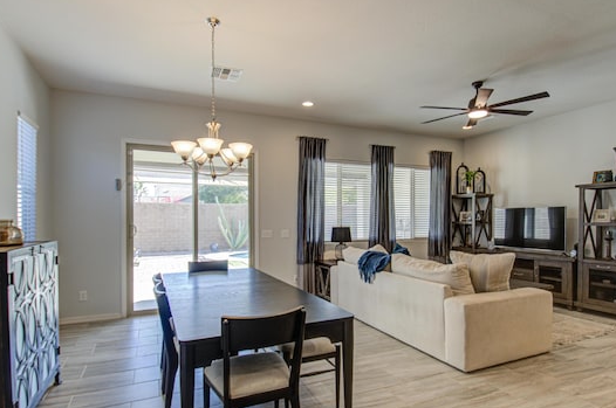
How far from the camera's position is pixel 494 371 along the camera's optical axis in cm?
334

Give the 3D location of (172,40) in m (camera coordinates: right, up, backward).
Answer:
(-1.19, 1.45, -3.36)

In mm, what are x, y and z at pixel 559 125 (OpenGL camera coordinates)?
(3977, 1243, -5843)

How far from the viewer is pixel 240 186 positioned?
583 centimetres

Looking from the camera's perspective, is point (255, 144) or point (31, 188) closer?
point (31, 188)

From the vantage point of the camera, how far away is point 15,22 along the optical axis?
3101 millimetres

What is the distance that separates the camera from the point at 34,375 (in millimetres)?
2665

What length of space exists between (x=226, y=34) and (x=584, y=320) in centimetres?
536

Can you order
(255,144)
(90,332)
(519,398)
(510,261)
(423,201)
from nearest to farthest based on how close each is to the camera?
(519,398)
(510,261)
(90,332)
(255,144)
(423,201)

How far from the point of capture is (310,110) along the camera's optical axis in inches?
222

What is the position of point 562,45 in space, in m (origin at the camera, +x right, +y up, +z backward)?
(2.30, 1.44, -3.32)

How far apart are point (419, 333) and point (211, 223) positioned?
330 cm

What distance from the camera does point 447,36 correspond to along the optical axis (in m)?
3.20

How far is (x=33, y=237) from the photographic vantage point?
4.18 metres

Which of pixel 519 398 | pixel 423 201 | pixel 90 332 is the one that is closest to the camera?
pixel 519 398

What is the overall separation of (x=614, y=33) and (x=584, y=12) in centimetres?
60

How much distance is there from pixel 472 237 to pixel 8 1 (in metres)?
7.19

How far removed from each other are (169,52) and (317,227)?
3.47 m

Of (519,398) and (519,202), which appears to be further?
(519,202)

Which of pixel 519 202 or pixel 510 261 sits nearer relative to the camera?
pixel 510 261

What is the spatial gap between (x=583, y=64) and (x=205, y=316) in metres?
4.30

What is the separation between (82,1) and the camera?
9.05 ft

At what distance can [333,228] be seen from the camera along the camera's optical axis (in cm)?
623
